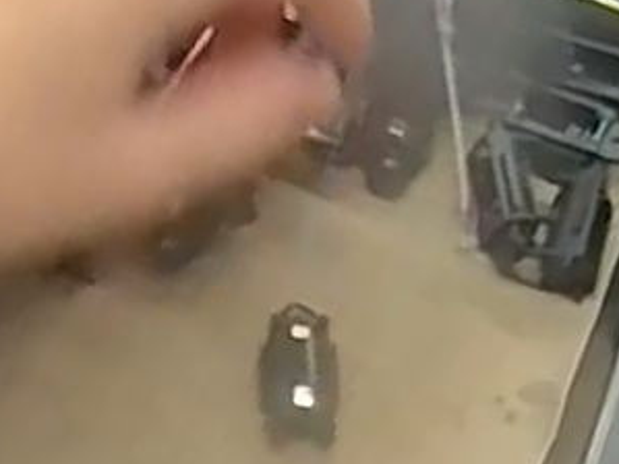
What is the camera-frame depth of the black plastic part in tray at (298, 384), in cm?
34.3
